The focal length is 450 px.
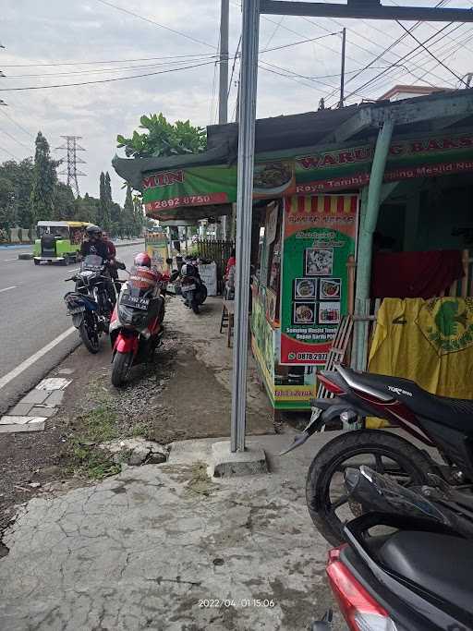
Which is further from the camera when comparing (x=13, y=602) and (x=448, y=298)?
(x=448, y=298)

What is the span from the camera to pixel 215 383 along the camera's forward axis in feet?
18.0

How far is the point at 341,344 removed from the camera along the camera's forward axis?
4055mm

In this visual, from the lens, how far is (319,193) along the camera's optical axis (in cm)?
391

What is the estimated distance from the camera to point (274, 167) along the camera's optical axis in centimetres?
368

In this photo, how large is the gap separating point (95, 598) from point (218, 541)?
2.42 feet

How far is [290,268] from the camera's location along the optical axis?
416 cm

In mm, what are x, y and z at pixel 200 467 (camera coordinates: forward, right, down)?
(3584, -280, 1194)

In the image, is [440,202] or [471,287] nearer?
[471,287]

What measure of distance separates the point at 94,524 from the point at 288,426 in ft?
6.73

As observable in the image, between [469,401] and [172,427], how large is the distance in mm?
2654

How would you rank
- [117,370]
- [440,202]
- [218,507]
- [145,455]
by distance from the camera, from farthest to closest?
[440,202], [117,370], [145,455], [218,507]

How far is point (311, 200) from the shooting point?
4039mm

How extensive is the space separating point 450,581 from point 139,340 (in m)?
4.62

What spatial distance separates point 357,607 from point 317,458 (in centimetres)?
143

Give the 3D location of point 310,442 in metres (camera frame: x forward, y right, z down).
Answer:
(3.95, 0.65, 1.11)

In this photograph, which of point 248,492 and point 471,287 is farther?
point 471,287

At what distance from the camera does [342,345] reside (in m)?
4.05

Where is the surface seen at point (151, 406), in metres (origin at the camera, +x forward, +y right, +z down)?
(4.80, -0.90, 0.96)

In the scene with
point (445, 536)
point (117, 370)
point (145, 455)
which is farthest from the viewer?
point (117, 370)

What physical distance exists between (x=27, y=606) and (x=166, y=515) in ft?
3.06

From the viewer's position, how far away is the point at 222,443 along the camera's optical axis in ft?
12.3

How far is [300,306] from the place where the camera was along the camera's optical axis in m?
4.22
